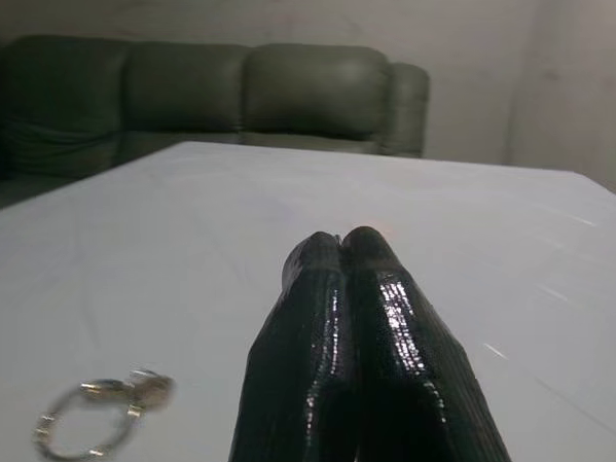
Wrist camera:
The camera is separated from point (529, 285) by 36 centimetres.
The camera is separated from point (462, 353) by 7 centimetres.
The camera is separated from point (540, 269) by 39 centimetres.
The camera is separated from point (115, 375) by 23 centimetres.
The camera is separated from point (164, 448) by 19 centimetres.
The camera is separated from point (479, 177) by 84 centimetres.
